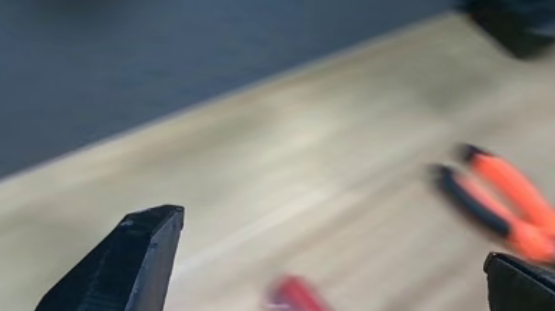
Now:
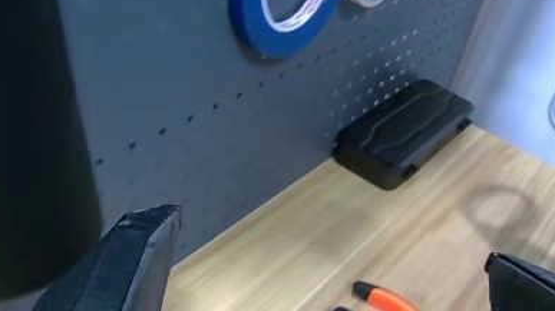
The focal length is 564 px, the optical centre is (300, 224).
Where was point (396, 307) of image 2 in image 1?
[508, 181]
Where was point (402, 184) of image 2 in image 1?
[537, 53]
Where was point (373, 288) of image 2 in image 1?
[484, 156]
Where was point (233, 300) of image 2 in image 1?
[322, 132]
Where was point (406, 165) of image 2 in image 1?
[544, 33]
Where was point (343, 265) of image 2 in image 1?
[455, 125]
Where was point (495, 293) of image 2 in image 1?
on the gripper
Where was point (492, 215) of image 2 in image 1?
out of view
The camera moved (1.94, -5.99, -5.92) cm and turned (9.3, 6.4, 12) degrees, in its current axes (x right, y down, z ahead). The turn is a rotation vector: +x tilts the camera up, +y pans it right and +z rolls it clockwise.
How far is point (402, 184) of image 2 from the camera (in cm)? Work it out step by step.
Match in image 1: (537, 53)
Lens distortion: small
Without the rotation = (537, 53) rotated by (-9.3, -6.4, -12) degrees = (431, 117)
Disparity in y = 117 - 184 = -67 px
Pixels from centre = 117 - 224 = -107 px
Depth = (focal length * move down - pixels from centre * move ahead) / disparity = (564 * (-5.99) - (-107) * (-5.92)) / (-67) = (-3378.36 - 633.44) / (-67) = -4011.8 / (-67) = 59.9 cm
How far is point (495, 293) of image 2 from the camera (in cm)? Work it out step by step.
Match in image 1: it moves with the camera, so can't triangulate
Depth ~ 12.1 cm
